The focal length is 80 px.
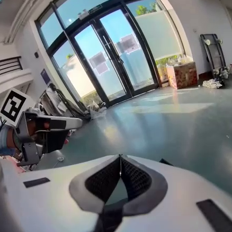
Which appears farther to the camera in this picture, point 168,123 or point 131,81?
point 131,81

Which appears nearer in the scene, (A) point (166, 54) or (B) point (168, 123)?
(B) point (168, 123)

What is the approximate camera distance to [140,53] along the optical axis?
5.292ft

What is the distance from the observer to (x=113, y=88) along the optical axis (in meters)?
2.226

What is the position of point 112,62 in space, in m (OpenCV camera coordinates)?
(-0.102, -1.351, 1.822)

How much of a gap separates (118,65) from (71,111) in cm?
181.3

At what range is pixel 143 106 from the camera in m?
1.540

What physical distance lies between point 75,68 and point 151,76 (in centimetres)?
216.7

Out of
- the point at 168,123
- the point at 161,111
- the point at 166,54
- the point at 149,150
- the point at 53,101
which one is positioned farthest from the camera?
the point at 53,101

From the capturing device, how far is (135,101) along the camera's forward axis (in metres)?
1.940

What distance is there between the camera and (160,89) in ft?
5.985

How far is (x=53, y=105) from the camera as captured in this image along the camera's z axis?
6.225 ft

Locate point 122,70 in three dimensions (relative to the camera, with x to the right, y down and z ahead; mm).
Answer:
(158, -1175, 1887)

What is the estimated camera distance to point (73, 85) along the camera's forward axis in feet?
7.754

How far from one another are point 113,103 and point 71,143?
1.582 m

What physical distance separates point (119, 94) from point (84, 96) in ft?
3.909

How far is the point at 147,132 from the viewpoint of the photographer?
94.3 centimetres

